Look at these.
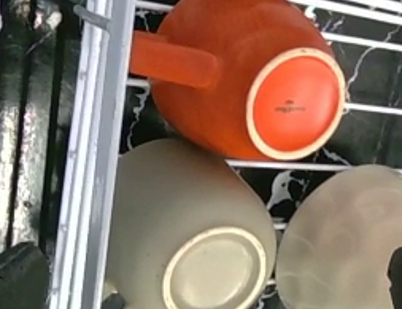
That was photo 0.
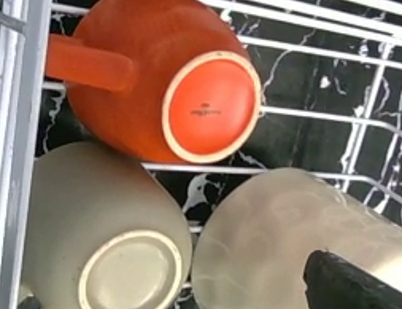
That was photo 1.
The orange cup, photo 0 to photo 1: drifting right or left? left
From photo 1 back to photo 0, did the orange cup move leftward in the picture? no
